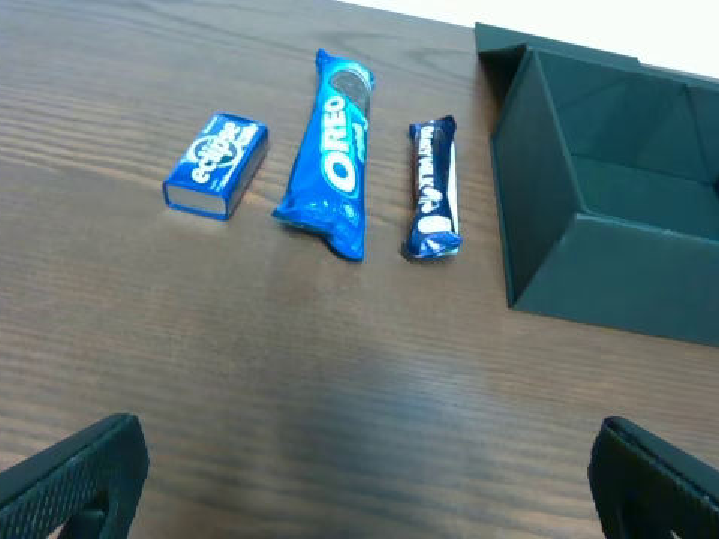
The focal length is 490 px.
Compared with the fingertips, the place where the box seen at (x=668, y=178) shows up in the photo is higher.
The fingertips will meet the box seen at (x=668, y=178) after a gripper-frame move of 26 centimetres to the right, 4 centimetres down and 33 centimetres forward.
